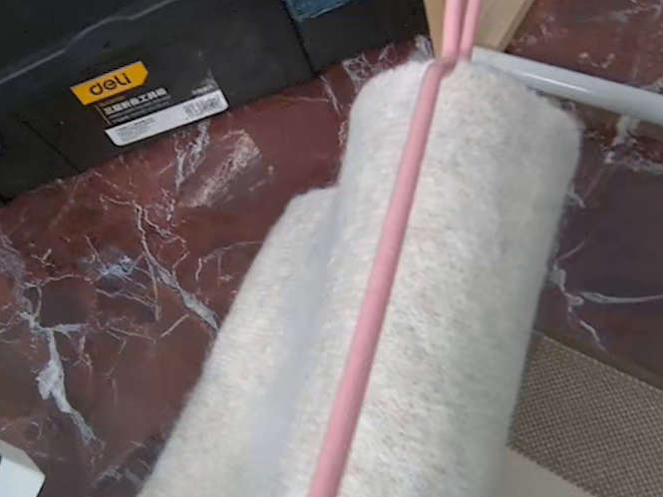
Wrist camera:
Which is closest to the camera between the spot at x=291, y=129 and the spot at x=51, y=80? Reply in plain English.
Of the spot at x=291, y=129 and the spot at x=51, y=80, the camera is closer to the spot at x=51, y=80.

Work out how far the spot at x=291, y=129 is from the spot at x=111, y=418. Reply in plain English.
Taking depth into account, the spot at x=291, y=129 and the spot at x=111, y=418 are 212mm apart.

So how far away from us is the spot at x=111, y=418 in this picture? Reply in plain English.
The scene depth at the spot at x=111, y=418 is 407mm.

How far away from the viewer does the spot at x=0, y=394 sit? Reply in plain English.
The image puts the spot at x=0, y=394 at a depth of 437mm.

